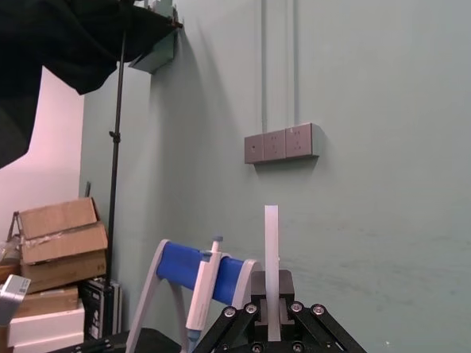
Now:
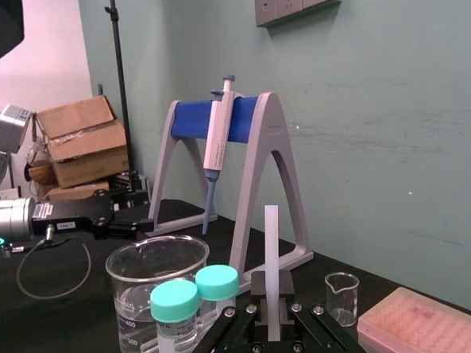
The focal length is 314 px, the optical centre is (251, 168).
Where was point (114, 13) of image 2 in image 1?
[117, 136]
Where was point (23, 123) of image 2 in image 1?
[22, 298]
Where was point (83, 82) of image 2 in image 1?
[72, 178]
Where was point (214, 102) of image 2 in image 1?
[202, 262]
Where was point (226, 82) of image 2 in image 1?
[215, 242]
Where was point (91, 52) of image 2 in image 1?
[86, 152]
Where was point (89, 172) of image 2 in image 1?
[60, 276]
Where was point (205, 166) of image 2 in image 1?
[188, 325]
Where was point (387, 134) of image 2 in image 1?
[362, 280]
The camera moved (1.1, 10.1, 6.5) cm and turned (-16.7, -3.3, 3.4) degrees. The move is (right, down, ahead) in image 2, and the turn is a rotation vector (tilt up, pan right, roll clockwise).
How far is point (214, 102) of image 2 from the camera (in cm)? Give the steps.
Same point in image 1: (202, 262)
Lens distortion: small
With the camera's turn undone = (202, 262) rotated by (16.7, 3.3, -3.4) degrees = (225, 170)
Disparity in y = 170 - 102 = 68 px
Pixels from centre = 170 - 168 = 2 px
Depth = (focal length * move down - pixels from centre * move ahead) / disparity = (314 * 10.1 - 2 * 6.5) / 68 = (3171.4 - 13) / 68 = 3158.4 / 68 = 46.4 cm
